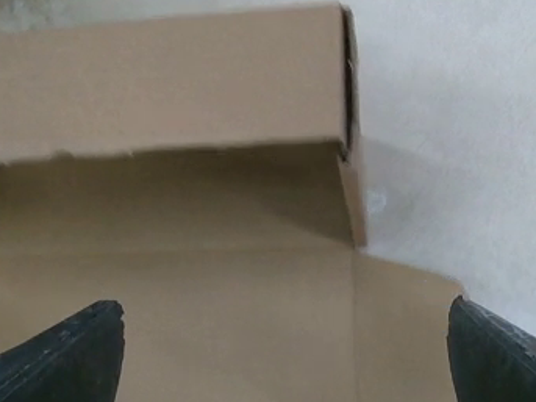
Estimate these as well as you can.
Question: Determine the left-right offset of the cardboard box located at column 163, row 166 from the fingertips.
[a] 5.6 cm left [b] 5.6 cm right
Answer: [a] 5.6 cm left

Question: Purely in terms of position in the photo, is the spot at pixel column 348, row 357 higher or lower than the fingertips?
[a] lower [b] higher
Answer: [a] lower

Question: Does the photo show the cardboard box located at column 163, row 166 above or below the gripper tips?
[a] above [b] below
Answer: [a] above

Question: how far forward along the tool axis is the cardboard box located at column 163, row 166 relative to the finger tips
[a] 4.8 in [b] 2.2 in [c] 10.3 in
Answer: [a] 4.8 in

